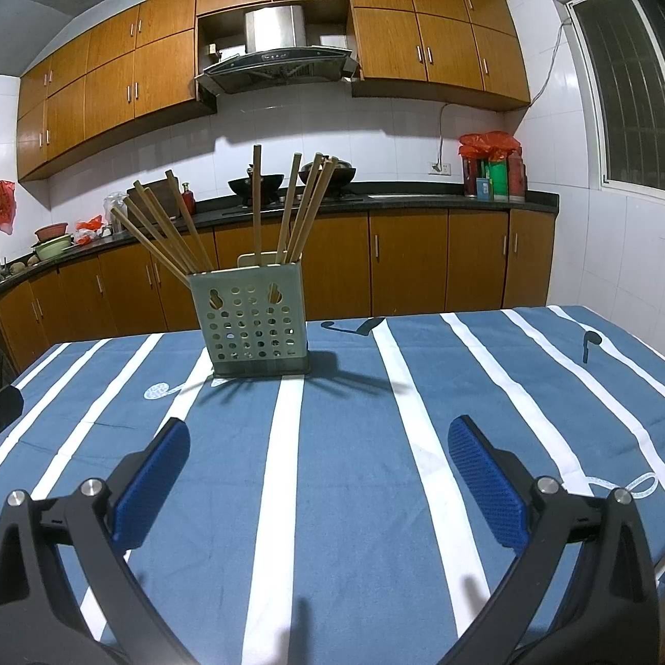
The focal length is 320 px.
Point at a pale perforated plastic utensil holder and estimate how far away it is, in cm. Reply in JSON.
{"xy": [255, 335], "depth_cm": 37.9}
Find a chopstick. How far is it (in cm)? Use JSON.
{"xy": [283, 255], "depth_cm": 33.8}
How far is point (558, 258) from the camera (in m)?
1.471
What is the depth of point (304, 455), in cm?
27.6
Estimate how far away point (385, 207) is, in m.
1.428
